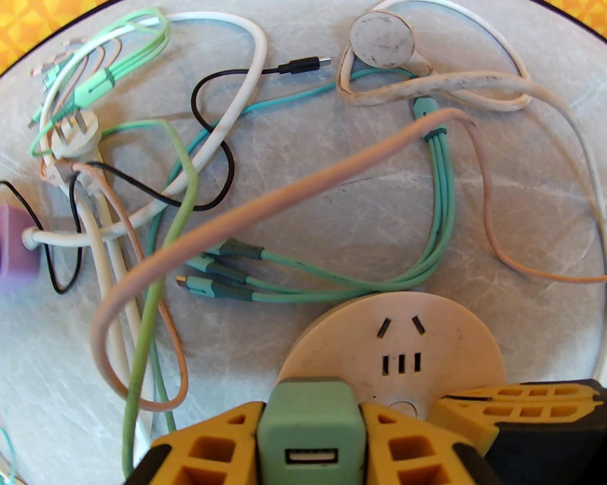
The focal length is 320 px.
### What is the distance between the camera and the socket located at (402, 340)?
110 mm.

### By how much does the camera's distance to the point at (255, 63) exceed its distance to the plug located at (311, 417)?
80 mm.

